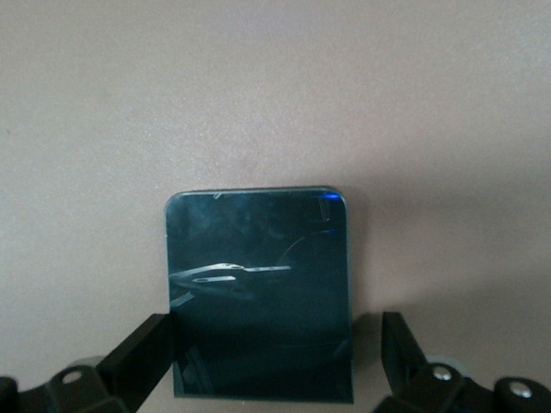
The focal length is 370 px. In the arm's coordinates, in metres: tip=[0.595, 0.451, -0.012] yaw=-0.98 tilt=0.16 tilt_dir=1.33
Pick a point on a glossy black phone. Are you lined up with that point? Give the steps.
Glossy black phone: pixel (259, 272)
Spot straight below the gripper: (279, 320)
Offset right in the image ≈ -0.005 m
Offset up in the image ≈ 0.027 m
Image right, in the arm's axes = (cos(yaw), sin(yaw)) = (cos(-0.98), sin(-0.98)) = (0.557, -0.830)
Image up, in the arm's axes = (-sin(yaw), cos(yaw)) = (0.830, 0.557)
Move = offset right × image right + offset up × image up = -0.005 × (0.557, -0.830) + 0.027 × (0.830, 0.557) = (0.020, 0.019) m
Goal = tip + move = (0.595, 0.451) + (0.020, 0.019) = (0.615, 0.470) m
Length of the move = √(0.020² + 0.019²) = 0.028 m
Lined up (within 0.02 m)? 0.028 ≥ 0.02, so no
